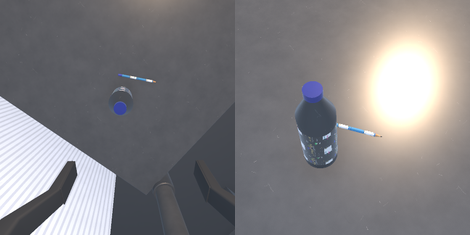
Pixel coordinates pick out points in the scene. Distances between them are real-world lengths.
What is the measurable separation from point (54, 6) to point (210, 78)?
0.545 metres

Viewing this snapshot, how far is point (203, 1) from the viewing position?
52.0cm

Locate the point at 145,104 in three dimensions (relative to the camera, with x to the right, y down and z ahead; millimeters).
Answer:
(100, -47, 614)

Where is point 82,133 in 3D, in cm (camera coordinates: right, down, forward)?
(-12.3, 5.7, 65.4)

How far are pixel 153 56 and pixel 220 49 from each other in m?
0.228

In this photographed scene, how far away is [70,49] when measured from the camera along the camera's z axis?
58.2 centimetres

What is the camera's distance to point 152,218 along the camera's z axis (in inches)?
71.86

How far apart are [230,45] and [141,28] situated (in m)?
0.304

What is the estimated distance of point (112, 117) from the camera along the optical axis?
2.076 feet

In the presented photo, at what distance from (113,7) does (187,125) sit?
1.510ft

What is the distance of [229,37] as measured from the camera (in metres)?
0.540

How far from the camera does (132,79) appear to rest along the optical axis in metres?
0.595

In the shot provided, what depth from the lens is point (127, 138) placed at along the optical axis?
65.0 centimetres

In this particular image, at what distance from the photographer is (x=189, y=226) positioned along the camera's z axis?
183.7 centimetres

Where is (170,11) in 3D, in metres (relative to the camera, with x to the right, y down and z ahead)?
(0.168, -0.332, 0.534)

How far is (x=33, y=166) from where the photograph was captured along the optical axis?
837mm
